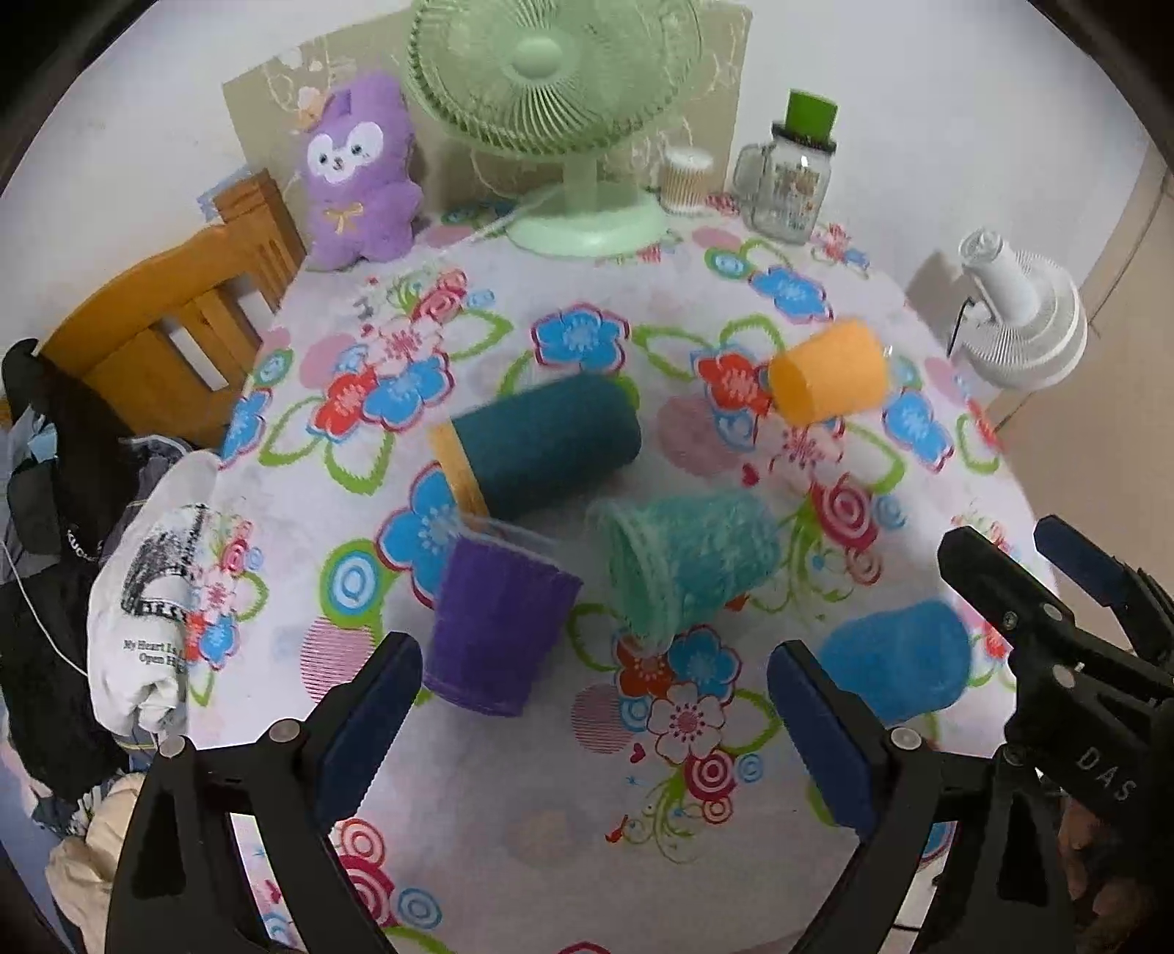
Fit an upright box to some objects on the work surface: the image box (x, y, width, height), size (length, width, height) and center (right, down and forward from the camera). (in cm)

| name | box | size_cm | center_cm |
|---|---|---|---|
| purple plastic cup | [423, 525, 160, 191] | [7.6, 5.5, 7.0] | [-4.2, 7.2, 19.9] |
| teal plastic cup | [589, 489, 192, 166] | [8.3, 6.8, 7.4] | [5.3, 4.2, 21.3] |

